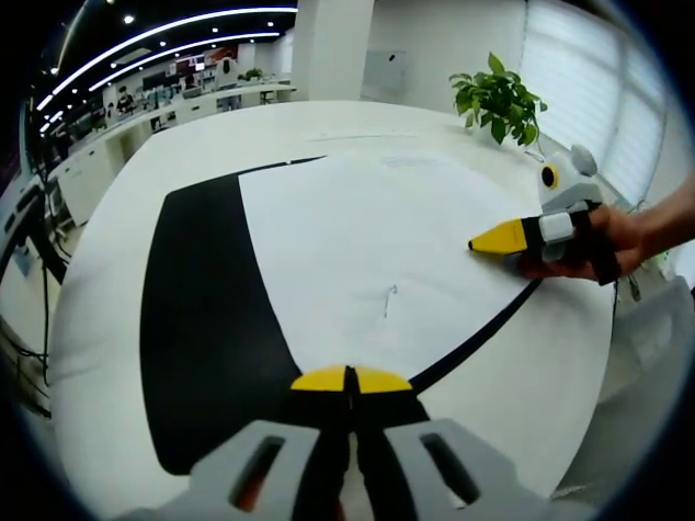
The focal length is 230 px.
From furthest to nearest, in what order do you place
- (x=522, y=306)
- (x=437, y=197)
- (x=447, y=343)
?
1. (x=437, y=197)
2. (x=522, y=306)
3. (x=447, y=343)

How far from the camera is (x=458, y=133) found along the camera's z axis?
2.260ft

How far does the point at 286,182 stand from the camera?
0.26 metres

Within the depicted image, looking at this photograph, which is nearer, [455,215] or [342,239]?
[342,239]

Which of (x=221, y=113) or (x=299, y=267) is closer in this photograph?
(x=299, y=267)

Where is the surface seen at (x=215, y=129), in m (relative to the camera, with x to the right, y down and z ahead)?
(-0.355, -0.349, 0.473)

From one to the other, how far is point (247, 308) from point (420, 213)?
7.39 inches

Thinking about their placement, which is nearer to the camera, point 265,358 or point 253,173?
point 265,358

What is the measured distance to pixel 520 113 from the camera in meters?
0.48

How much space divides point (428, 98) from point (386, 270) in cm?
305.5

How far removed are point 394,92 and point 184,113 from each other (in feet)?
8.71

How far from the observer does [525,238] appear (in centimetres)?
15.0

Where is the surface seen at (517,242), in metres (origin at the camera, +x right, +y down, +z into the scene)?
(0.141, -0.015, 0.153)

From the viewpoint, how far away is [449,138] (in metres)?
0.57

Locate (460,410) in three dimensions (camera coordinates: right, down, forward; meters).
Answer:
(0.069, 0.091, 0.106)

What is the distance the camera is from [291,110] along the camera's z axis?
0.65 meters

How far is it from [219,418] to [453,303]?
17.2 cm

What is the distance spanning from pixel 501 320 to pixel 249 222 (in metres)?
0.24

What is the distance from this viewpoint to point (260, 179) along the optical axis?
26.6 centimetres

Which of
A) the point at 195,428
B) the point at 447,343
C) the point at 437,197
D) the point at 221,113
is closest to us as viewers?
the point at 195,428

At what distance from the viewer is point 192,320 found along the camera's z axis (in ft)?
0.43

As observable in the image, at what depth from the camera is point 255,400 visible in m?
0.10

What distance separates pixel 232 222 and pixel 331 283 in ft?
0.40
